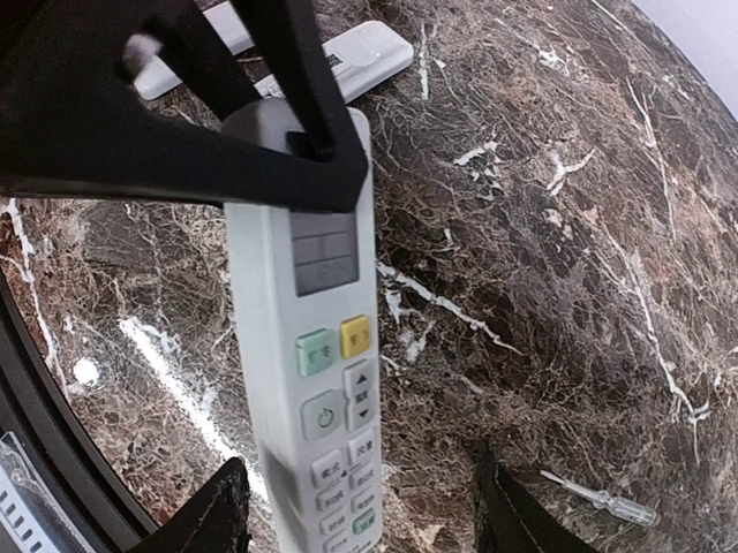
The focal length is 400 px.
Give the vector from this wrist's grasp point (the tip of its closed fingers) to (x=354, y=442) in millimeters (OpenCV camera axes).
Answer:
(-1, -5, 12)

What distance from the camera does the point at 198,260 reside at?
0.737ft

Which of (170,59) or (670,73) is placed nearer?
(170,59)

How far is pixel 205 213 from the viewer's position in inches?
9.08

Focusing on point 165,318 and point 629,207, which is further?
point 629,207

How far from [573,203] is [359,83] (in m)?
0.17

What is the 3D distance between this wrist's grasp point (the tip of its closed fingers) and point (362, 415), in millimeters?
19

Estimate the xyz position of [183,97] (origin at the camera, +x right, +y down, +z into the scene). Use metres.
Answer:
(-0.126, -0.130, 0.247)

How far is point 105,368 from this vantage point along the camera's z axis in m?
0.21

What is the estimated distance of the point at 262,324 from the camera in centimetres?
8.7

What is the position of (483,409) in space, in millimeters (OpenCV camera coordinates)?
(76, 80, 221)

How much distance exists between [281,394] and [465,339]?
0.16 metres

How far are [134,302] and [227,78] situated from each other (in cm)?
17.7

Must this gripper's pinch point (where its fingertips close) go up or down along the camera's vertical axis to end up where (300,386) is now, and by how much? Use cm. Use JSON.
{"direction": "up", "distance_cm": 2.6}

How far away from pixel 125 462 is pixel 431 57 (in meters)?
0.36

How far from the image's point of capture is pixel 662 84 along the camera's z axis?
0.30 metres

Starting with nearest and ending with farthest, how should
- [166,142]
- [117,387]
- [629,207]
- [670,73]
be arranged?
[166,142]
[117,387]
[629,207]
[670,73]

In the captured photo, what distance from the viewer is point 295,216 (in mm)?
86

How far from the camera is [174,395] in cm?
20.7

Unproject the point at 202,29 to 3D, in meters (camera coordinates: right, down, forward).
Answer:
(-0.039, -0.061, 0.079)

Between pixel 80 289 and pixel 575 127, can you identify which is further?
pixel 575 127

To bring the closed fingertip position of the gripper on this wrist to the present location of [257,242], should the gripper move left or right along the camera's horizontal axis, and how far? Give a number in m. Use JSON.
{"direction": "left", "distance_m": 0.022}

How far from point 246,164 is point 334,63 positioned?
21.3 centimetres

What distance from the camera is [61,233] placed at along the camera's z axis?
0.720ft

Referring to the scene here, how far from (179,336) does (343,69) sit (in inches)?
7.77

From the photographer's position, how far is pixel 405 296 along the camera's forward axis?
0.757 ft

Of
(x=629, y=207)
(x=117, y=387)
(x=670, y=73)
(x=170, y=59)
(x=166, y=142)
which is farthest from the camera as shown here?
(x=670, y=73)
